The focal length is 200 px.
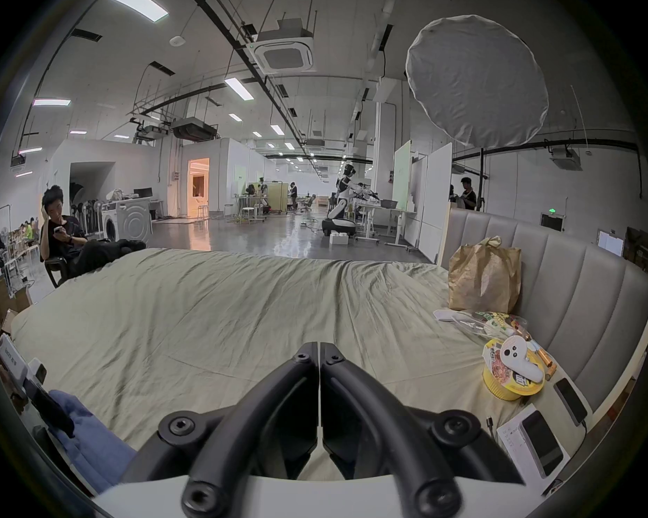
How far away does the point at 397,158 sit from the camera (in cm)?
396.1

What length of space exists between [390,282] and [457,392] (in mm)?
552

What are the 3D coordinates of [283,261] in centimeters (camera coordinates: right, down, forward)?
(-20.3, 1.1, 97.2)

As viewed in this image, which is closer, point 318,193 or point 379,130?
point 379,130

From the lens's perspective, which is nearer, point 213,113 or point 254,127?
point 213,113

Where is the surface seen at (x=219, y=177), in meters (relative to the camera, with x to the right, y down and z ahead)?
(-3.693, -2.885, 5.976)

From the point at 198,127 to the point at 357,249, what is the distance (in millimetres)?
6434

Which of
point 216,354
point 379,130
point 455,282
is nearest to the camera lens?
point 216,354

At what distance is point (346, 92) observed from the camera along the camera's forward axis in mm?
4922

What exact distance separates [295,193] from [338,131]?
9.690 ft

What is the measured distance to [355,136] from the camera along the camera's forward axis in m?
6.256

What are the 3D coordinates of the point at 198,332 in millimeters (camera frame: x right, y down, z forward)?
(-309, 183, 403)

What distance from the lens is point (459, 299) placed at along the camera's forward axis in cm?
57.5

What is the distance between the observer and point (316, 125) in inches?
256.07

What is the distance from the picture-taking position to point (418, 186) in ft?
11.089

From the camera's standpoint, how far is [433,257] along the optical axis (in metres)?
2.713

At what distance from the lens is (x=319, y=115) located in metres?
6.068

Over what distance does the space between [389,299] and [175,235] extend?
4914 millimetres

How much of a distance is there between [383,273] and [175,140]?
27.372ft

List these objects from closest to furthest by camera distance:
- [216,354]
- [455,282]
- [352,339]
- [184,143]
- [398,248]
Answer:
[216,354] < [352,339] < [455,282] < [398,248] < [184,143]

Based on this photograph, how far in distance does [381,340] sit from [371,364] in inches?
3.61

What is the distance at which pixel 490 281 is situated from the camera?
19.34 inches

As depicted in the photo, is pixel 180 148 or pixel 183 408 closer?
pixel 183 408
